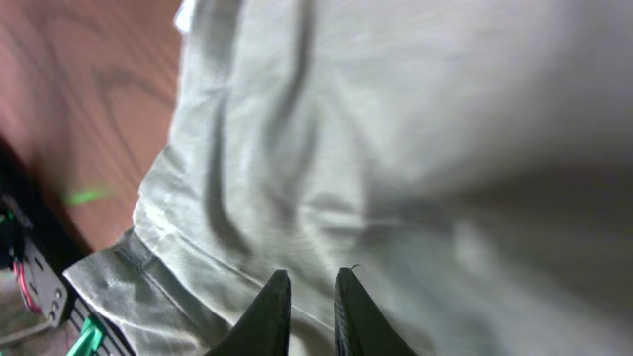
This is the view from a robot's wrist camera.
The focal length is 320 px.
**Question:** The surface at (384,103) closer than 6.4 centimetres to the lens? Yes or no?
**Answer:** No

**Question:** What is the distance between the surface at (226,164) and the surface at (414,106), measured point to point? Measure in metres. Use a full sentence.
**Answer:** Going straight from the surface at (226,164) to the surface at (414,106) covers 0.112 metres.

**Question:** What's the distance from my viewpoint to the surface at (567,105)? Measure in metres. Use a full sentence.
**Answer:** The surface at (567,105) has a depth from the camera of 0.114 metres.

